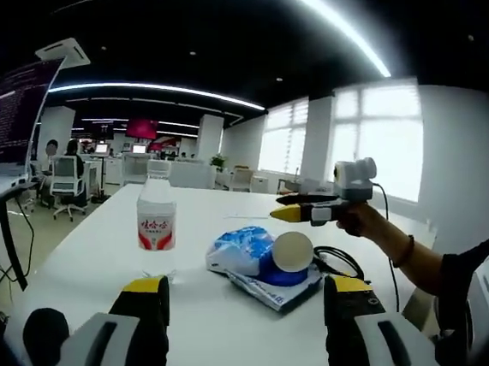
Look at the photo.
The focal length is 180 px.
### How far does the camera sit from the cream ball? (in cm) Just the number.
30

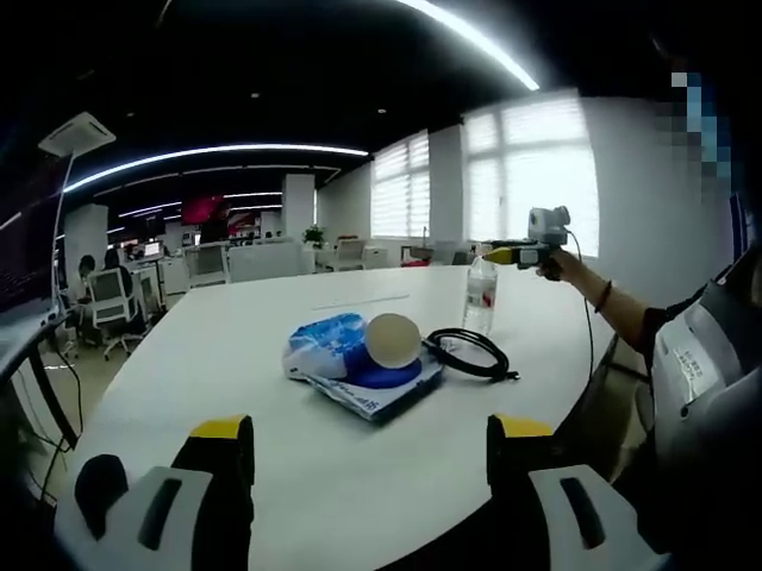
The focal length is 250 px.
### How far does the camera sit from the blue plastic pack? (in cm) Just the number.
30

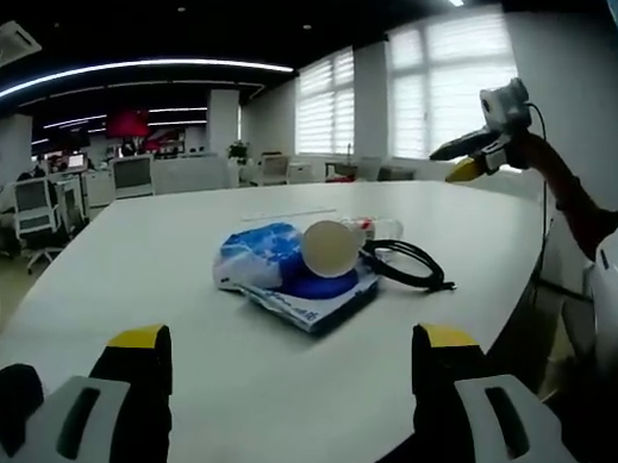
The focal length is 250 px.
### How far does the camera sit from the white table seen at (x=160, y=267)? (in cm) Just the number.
36

